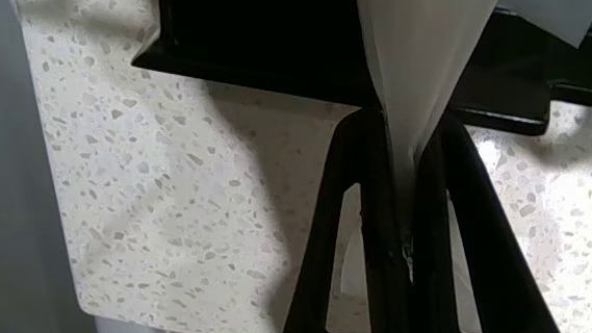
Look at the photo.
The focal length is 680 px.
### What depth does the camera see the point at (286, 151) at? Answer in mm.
217 millimeters

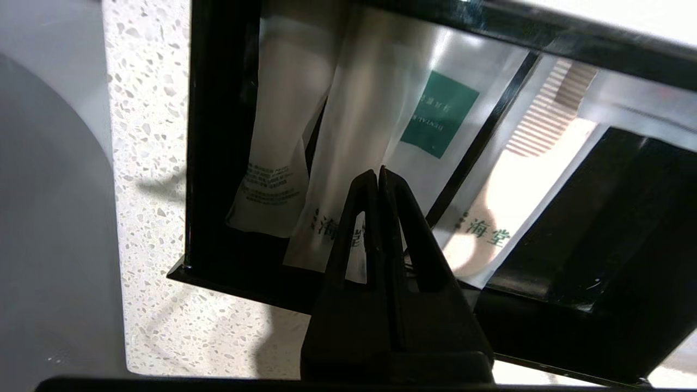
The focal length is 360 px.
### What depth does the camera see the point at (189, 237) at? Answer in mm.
144 millimeters

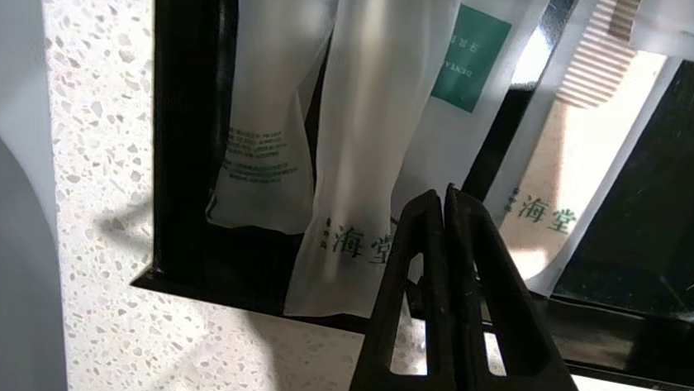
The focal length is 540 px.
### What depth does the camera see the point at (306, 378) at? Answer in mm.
250 millimeters

